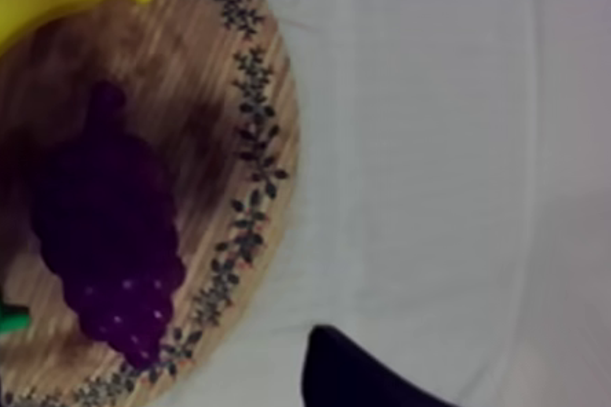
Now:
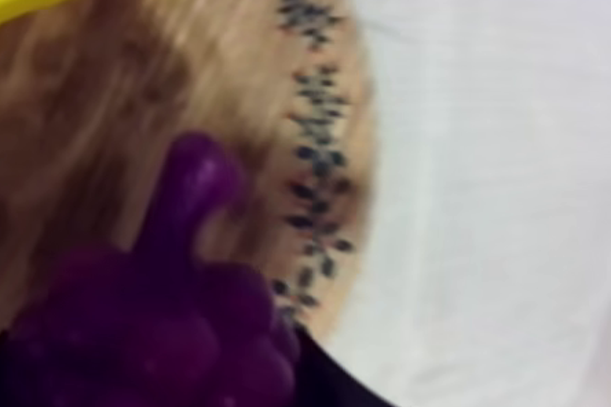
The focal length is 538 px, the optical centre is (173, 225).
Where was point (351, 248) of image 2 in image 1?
[286, 175]
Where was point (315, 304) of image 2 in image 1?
[265, 219]
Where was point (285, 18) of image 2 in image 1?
[226, 19]
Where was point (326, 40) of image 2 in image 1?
[254, 32]
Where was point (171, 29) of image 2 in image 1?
[151, 29]
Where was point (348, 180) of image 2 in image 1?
[278, 126]
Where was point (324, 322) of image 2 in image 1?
[271, 232]
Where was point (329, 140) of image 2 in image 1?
[262, 99]
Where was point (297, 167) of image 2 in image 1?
[242, 117]
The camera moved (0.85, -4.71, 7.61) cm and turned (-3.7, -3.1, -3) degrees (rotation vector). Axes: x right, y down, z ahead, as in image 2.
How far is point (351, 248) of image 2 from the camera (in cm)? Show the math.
Same point in image 1: (286, 175)
Lens distortion: too large to triangulate
Depth ≈ 18.6 cm
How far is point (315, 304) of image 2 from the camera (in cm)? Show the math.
Same point in image 1: (265, 219)
Lens distortion: small
With the camera's turn undone = (265, 219) rotated by (3.7, 3.1, 3) degrees = (297, 190)
Shift in y = 190 − 304 = -114 px
Pixels from centre = 190 − 225 = -35 px
Depth = (focal length × move down − pixels from centre × move ahead) ÷ shift = (538 × (-4.71) − (-35) × 7.61) ÷ (-114) = (-2533.98 − (-266.35)) ÷ (-114) = -2267.63 ÷ (-114) = 19.9 cm
